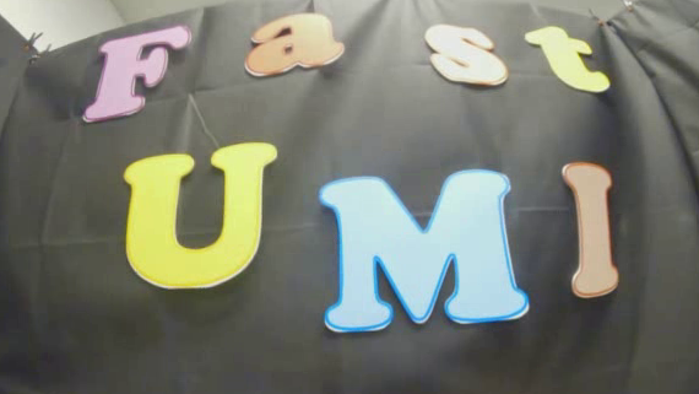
The distance between the lens and the spot at pixel (x=87, y=57) is 737 millimetres.
The spot at pixel (x=471, y=390) has a depth from the camera of 567 millimetres.
The distance between the lens and the spot at pixel (x=536, y=79) is 805 millimetres.
distance from the spot at pixel (x=184, y=285) to the spot at pixel (x=106, y=352) is roughly 203 millimetres
In camera coordinates, the spot at pixel (x=106, y=352) has a depth of 521 millimetres.
The camera sees the spot at pixel (x=456, y=301) at a depth of 604 millimetres.
